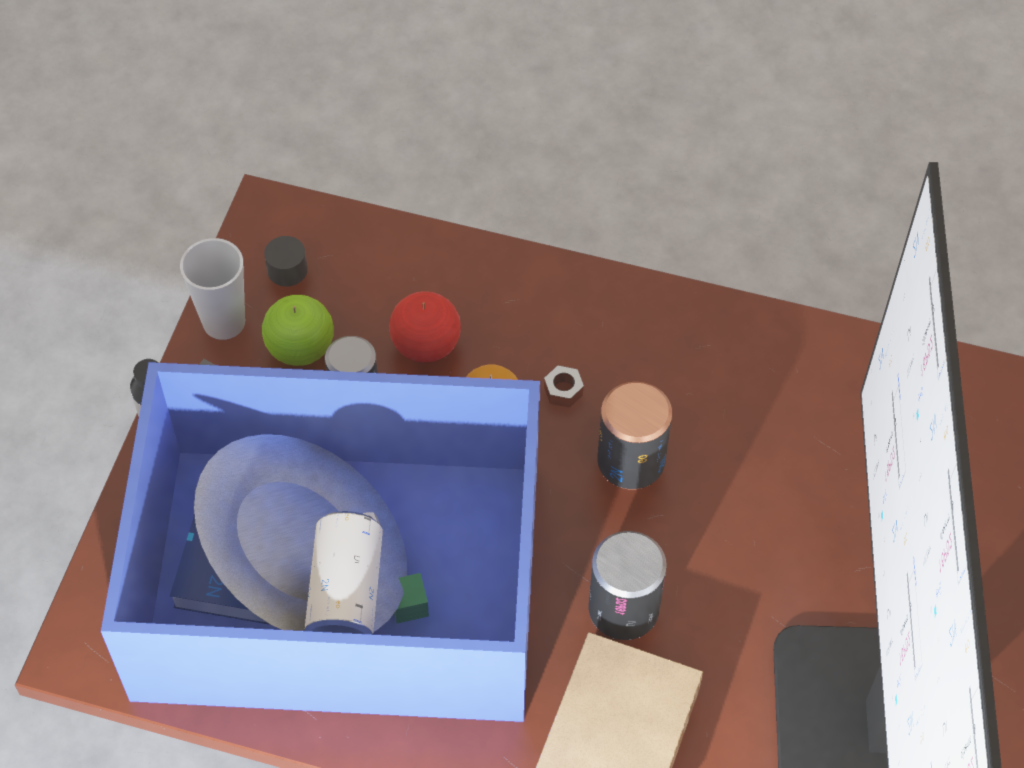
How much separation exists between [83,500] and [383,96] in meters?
0.860

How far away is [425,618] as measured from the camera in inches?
80.45

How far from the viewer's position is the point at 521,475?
2133 mm

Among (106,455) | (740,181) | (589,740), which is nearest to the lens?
(589,740)

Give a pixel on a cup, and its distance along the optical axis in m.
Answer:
(216, 286), 2.220 m

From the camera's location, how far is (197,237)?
3092 mm

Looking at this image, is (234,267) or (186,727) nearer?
(186,727)

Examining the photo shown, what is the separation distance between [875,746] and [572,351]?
56.2cm

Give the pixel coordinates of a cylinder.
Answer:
[286, 261]

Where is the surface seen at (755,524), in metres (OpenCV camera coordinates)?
(0.261, 0.150, 2.106)

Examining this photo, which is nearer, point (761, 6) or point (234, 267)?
point (234, 267)

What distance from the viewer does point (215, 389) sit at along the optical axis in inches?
79.84

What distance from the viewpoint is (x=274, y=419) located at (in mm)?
2074

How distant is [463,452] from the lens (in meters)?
2.112

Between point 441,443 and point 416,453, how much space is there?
0.121ft

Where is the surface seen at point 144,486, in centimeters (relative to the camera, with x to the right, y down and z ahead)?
(-36.8, 10.3, 196.7)

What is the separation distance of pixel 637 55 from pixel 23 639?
1.387 m

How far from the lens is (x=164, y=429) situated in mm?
2054

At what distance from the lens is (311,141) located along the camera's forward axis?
3194 mm
